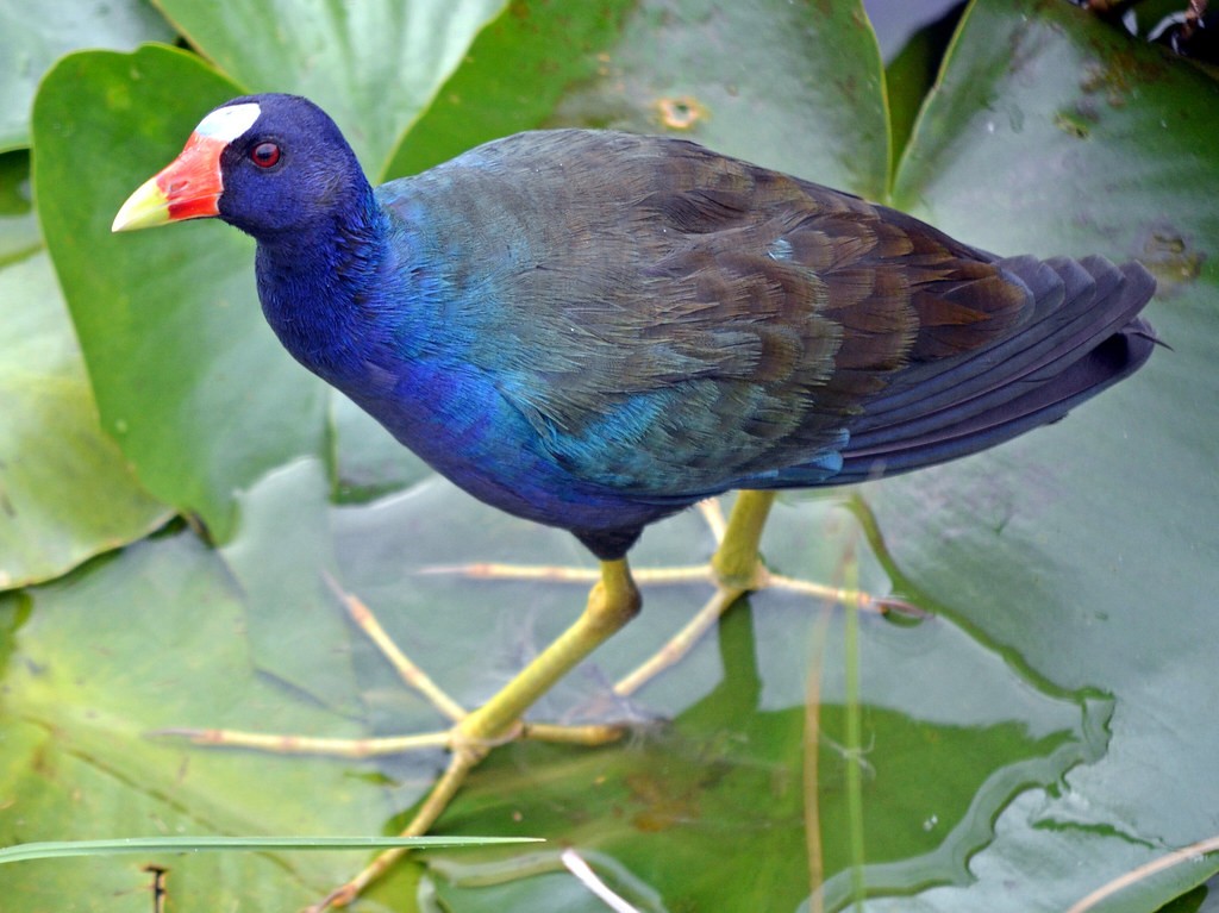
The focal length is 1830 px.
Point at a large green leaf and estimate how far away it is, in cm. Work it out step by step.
Position in the image: (162, 288)
Edges: (82, 54), (232, 525)
Apparent span = √((232 - 82)² + (525 - 54)²) = 494 px
True span ≈ 15.4 cm
Distance = focal length × true span / apparent span = 1830 × 15.4 / 494 = 57.0 cm
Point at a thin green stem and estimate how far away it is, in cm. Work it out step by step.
Position in the image: (854, 726)
Edges: (850, 544), (857, 910)
Apparent span = √((857 - 850)² + (910 - 544)²) = 366 px
True span ≈ 10.7 cm
Distance = focal length × true span / apparent span = 1830 × 10.7 / 366 = 53.5 cm
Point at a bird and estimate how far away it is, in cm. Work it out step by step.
Position in the image: (641, 336)
Edges: (113, 225), (1130, 371)
Apparent span = √((1130 - 113)² + (371 - 225)²) = 1027 px
True span ≈ 27.2 cm
Distance = focal length × true span / apparent span = 1830 × 27.2 / 1027 = 48.5 cm
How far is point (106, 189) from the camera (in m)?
0.559
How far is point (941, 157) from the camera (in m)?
0.554
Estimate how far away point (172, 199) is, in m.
0.454
